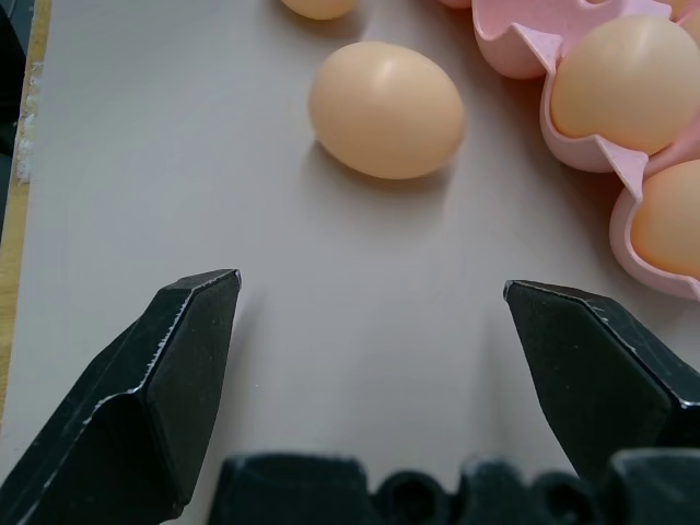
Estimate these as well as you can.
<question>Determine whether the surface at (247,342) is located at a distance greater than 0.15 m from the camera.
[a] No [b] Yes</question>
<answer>a</answer>
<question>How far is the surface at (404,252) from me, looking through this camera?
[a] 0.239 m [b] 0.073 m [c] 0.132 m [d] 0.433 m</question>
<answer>c</answer>
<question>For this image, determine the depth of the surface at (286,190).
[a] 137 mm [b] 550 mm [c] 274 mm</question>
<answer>a</answer>
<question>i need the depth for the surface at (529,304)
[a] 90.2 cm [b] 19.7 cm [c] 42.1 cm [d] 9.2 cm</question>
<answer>d</answer>
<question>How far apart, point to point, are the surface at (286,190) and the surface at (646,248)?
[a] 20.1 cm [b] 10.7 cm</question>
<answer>b</answer>
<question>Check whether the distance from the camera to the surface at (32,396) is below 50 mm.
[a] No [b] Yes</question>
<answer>a</answer>
